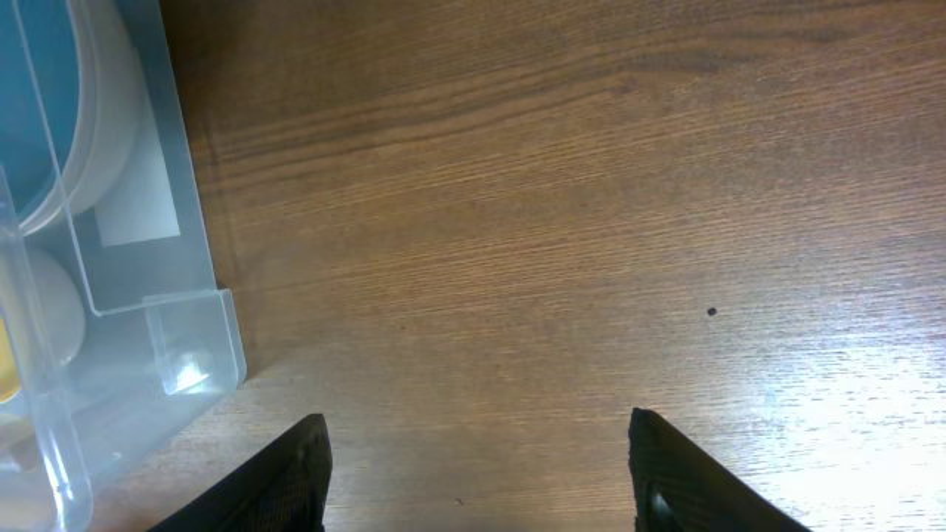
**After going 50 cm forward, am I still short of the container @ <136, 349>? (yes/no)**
No.

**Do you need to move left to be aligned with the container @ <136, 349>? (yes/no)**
Yes.

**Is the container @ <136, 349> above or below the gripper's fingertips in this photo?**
Above.

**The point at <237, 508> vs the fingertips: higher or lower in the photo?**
Lower.

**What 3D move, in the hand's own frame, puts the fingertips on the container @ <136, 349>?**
Left by 23.2 cm, then down by 12.0 cm, then forward by 20.2 cm.

